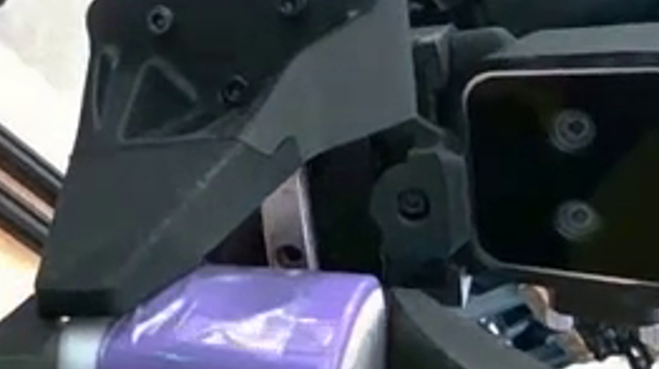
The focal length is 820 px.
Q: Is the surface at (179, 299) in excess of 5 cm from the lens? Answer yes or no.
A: yes
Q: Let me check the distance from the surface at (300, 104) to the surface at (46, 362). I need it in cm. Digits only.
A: 5.9
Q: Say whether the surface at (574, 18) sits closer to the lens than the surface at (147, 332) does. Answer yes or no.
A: no
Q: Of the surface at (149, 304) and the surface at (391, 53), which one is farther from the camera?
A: surface at (391, 53)
